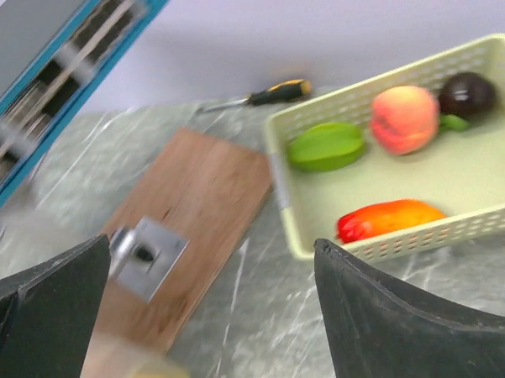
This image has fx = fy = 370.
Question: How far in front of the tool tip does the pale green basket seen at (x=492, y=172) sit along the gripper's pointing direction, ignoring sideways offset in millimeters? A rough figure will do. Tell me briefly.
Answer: 211 millimetres along the approach axis.

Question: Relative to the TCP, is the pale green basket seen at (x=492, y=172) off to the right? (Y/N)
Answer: Y

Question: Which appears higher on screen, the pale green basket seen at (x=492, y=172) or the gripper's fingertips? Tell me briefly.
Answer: The pale green basket seen at (x=492, y=172) is higher in the 2D image.

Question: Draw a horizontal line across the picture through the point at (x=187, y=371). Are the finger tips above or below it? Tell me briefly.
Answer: The finger tips appear above the point at (x=187, y=371) in the picture.

